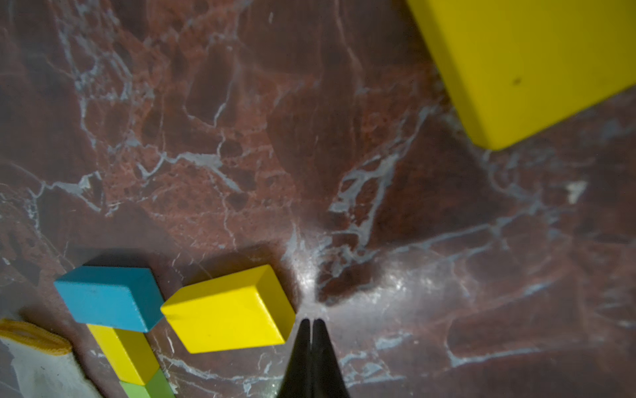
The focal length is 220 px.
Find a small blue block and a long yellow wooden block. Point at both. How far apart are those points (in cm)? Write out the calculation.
Small blue block: pixel (109, 296), depth ≈ 11.8 cm
Long yellow wooden block: pixel (124, 346), depth ≈ 13.8 cm
Offset across the image ≈ 3.8 cm
Depth offset = 13.8 − 11.8 = 2.0 cm
Total distance = √(offset across the image² + depth offset²) = √(3.8² + 2.0²) = 4.3 cm
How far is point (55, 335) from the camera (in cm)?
18.4
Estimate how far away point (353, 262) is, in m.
0.092
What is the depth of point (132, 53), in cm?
8.5
